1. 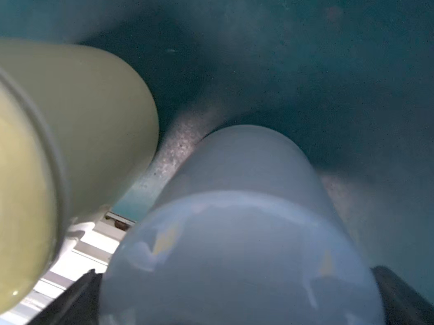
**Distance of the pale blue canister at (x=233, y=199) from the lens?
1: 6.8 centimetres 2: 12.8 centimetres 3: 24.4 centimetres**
1

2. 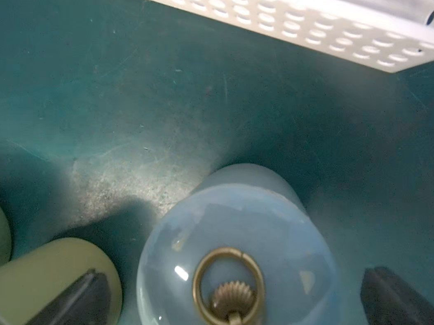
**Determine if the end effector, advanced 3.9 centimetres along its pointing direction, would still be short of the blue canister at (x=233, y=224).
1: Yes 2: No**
2

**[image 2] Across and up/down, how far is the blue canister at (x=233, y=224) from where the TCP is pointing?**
0.0 centimetres to the right, 1.3 centimetres up

